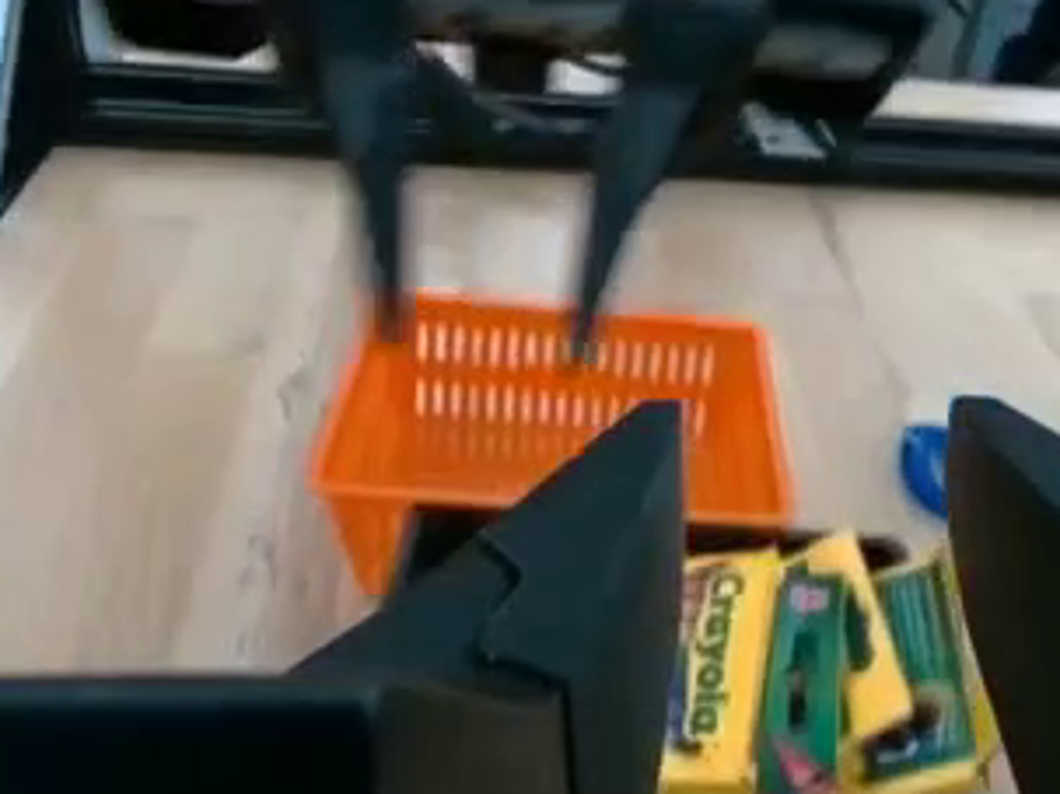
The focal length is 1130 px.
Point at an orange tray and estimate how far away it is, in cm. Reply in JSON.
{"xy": [467, 407], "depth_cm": 45.3}
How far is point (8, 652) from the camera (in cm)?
34.2
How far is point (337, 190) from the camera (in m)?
0.61
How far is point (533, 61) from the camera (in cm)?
26.1
